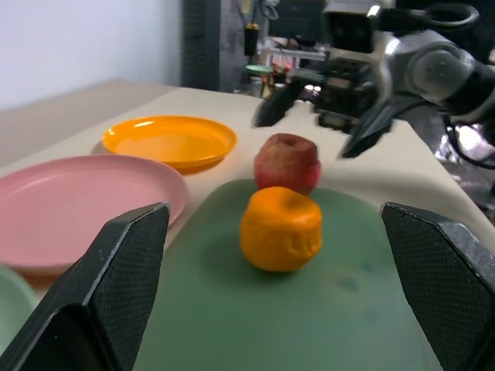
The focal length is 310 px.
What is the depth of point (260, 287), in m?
0.234
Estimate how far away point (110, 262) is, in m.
0.063
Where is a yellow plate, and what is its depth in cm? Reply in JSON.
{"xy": [184, 142], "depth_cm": 48.8}
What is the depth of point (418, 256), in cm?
8.1
